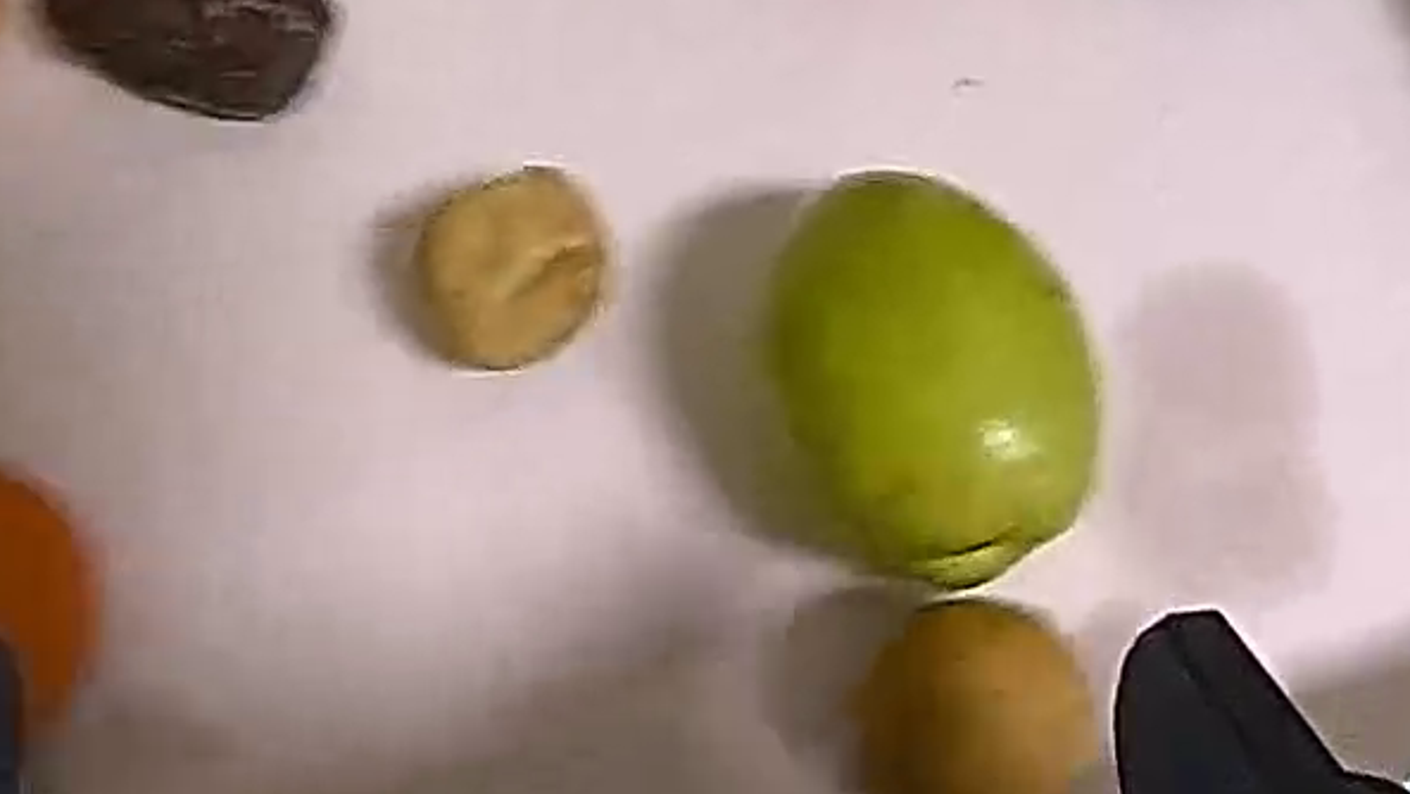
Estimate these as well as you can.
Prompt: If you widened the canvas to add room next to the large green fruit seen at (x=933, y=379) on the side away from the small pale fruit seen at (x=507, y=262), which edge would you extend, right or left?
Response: Right

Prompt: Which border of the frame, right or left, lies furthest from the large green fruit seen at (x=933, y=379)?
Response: Left

